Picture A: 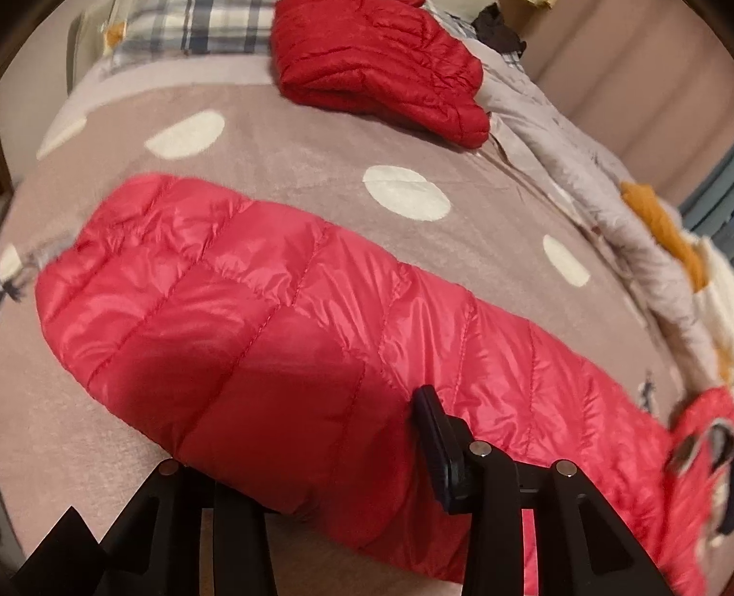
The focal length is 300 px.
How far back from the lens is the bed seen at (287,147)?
7.5 inches

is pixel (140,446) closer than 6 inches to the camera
yes

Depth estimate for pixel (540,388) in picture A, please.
4.9 inches

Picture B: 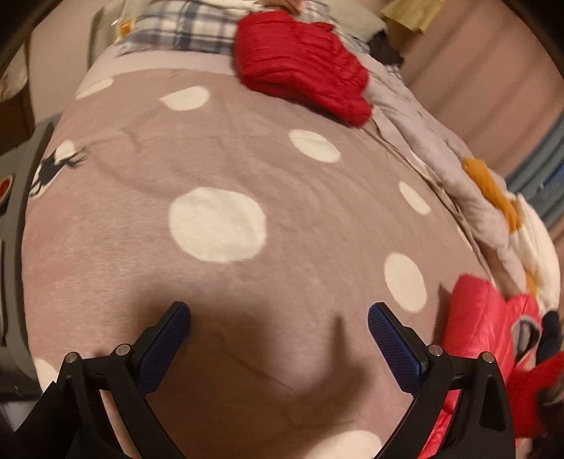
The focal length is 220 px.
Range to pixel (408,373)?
2.4 inches

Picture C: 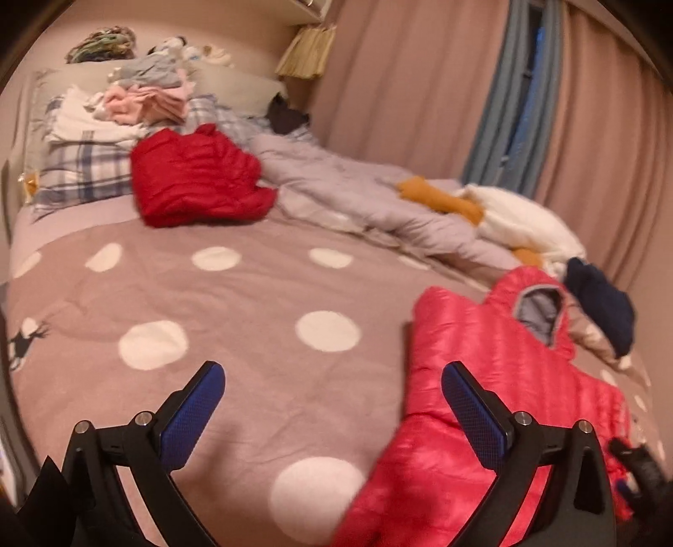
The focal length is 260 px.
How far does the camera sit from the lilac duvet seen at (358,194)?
25.2 inches

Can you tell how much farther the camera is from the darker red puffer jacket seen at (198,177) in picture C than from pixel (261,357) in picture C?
6.8 inches

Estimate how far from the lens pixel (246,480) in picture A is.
2.5 inches

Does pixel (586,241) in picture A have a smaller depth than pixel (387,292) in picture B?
no

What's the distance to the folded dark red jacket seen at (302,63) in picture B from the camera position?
10.0 inches

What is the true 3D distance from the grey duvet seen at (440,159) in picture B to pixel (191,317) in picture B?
23.4 inches

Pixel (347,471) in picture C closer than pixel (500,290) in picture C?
yes

